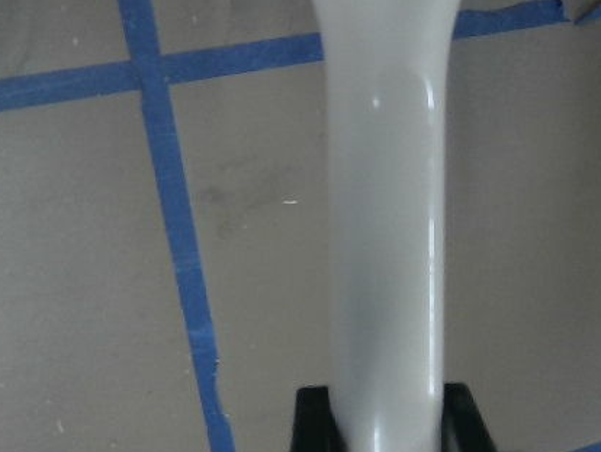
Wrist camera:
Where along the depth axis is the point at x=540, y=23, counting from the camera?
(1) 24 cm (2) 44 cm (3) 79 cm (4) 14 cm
(1)
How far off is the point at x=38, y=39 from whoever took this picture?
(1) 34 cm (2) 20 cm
(2)
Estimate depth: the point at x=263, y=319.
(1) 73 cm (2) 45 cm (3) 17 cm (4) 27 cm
(4)
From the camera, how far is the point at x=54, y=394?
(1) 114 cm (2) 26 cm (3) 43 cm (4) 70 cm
(2)
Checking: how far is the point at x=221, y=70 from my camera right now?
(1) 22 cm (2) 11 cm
(1)
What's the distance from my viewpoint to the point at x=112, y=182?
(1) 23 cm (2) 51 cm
(1)
